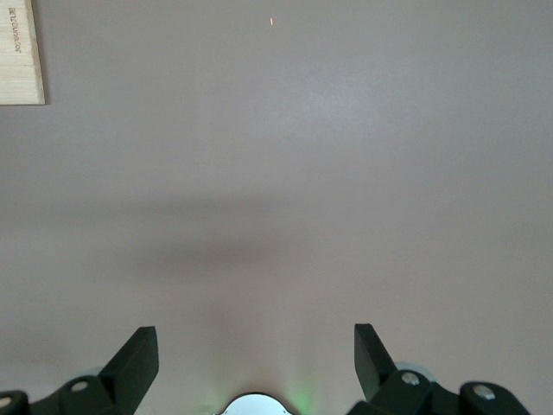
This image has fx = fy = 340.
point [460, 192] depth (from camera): 62.5 cm
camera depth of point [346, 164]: 62.0 cm
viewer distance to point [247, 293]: 67.5 cm
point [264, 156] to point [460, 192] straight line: 37.4 cm
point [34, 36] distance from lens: 58.2 cm
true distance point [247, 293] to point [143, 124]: 38.1 cm
